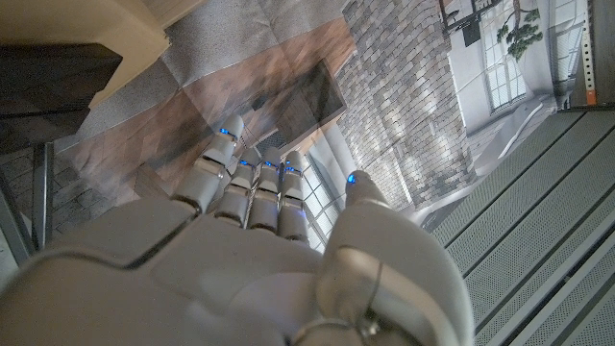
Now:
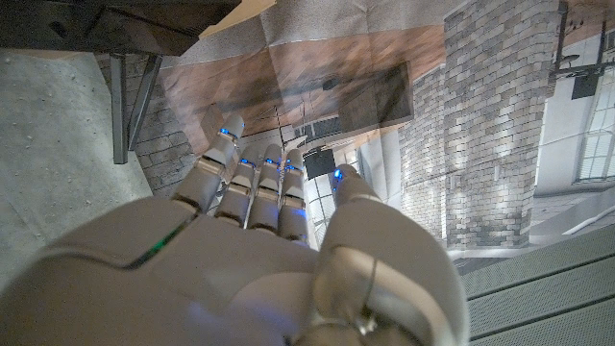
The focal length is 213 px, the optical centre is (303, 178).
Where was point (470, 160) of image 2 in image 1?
[407, 125]
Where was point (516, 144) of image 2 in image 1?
[438, 98]
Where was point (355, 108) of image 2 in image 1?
[290, 116]
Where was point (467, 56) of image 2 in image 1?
[372, 37]
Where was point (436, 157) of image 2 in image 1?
[379, 133]
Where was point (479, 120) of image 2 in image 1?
[403, 89]
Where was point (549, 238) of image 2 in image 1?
[490, 166]
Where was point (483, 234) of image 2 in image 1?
[441, 184]
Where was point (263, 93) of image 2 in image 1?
[193, 135]
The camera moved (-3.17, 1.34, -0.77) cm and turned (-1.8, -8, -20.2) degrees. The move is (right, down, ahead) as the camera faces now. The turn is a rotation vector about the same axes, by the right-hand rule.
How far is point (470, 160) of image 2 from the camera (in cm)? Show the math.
Match in image 1: (407, 125)
Lens distortion: small
Without the rotation = (407, 125) rotated by (1.8, 8, 20.2) degrees = (462, 161)
Parallax in x = 462 - 470 = -8 px, too small to triangulate
Depth ≈ 57.1 cm
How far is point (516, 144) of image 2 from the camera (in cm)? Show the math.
Match in image 1: (438, 98)
Lens distortion: small, but non-square pixels can throw off triangulation
Depth ≈ 57.5 cm
